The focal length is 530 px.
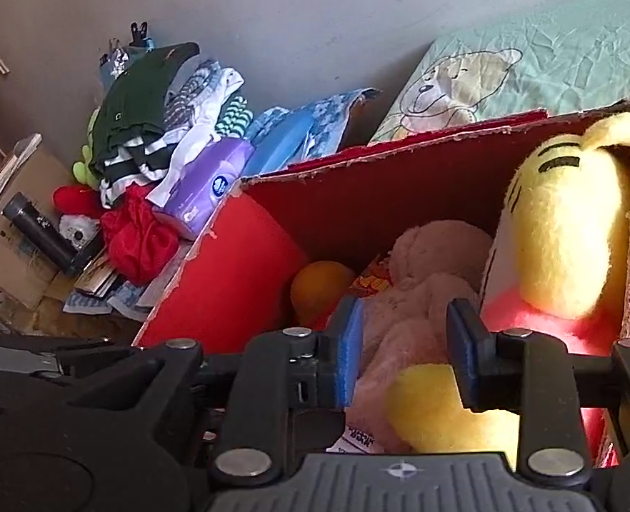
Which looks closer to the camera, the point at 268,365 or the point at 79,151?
the point at 268,365

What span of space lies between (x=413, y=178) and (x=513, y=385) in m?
0.23

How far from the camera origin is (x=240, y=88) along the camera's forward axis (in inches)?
36.43

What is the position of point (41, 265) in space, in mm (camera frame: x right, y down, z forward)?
(-673, 46, 1188)

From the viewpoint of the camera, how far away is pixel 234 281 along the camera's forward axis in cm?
39.7

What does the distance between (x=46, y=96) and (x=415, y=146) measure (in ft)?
5.29

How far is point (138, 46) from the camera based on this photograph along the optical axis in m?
0.99

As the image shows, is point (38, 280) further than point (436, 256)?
Yes

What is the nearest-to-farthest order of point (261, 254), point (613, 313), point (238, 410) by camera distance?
point (238, 410) < point (613, 313) < point (261, 254)

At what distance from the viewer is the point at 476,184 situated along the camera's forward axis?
0.29m

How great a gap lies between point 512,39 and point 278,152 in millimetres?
343

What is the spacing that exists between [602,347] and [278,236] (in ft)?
1.00

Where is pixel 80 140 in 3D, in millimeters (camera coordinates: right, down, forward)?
(-794, -353, 1634)

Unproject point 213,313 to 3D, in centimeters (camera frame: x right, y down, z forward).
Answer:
(-7.4, 4.2, 38.3)

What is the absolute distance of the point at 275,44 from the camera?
2.892 feet

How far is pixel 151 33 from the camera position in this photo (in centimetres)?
101.5

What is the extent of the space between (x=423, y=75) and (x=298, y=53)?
30.5cm

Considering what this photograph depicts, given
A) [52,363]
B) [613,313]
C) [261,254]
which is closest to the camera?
[613,313]

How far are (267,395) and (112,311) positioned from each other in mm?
772

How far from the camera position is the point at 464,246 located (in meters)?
0.27

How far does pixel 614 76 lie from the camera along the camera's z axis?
0.42 m

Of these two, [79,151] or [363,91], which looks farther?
[79,151]

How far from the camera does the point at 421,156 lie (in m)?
0.29
